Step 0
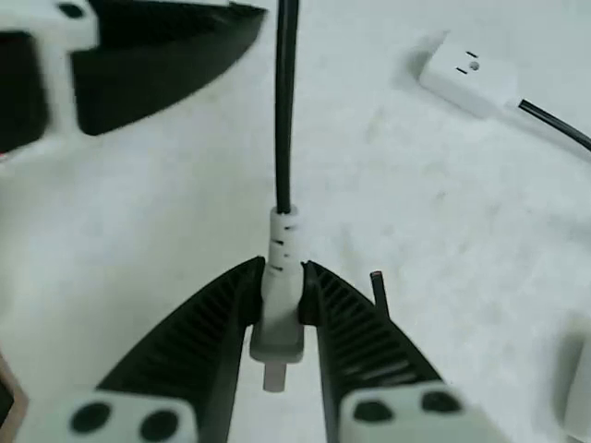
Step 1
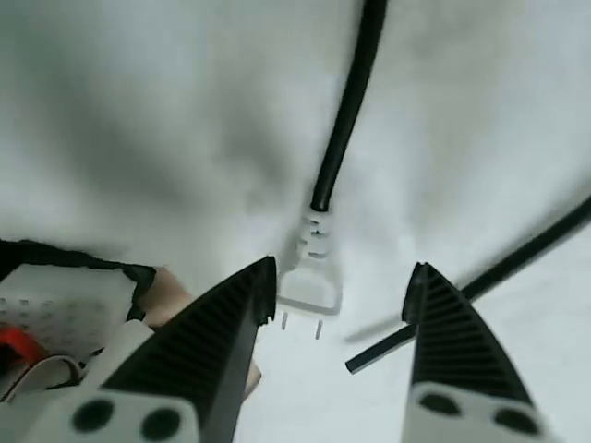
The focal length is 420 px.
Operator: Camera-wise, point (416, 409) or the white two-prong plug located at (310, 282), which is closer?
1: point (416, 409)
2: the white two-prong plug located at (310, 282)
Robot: 1
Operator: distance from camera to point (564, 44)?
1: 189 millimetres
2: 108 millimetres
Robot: 2
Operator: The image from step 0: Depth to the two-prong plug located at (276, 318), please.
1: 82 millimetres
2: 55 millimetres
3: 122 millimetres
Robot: 3
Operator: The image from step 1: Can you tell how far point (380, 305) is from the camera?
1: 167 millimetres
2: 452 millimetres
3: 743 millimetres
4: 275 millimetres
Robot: 1
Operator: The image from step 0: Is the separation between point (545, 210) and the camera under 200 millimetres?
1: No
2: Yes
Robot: 1
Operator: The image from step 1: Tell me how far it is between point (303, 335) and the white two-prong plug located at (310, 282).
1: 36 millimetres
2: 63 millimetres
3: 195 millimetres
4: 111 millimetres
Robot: 1
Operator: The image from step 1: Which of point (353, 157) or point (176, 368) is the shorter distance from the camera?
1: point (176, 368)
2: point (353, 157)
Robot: 1
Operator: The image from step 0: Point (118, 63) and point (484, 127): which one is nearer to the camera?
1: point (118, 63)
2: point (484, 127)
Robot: 1
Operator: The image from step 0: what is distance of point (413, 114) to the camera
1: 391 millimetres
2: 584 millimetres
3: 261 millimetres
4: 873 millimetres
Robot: 3
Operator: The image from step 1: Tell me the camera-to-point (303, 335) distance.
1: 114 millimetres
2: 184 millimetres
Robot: 2
